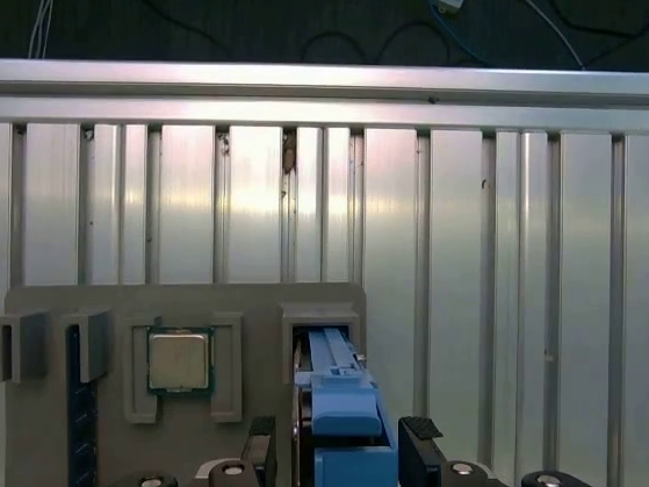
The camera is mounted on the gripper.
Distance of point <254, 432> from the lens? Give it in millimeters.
Depth: 132 millimeters.
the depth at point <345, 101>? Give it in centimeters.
Around 27.8 centimeters.
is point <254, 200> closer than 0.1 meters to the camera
no
